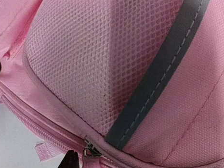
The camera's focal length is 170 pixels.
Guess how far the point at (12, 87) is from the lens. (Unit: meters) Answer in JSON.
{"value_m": 0.115}
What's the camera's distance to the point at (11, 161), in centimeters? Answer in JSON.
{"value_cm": 25.2}
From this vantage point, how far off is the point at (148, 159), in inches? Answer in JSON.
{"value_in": 2.9}
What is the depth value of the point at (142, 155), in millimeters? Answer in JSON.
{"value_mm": 74}
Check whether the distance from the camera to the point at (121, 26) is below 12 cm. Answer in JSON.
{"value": true}
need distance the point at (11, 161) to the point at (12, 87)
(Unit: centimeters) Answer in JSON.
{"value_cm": 22.9}
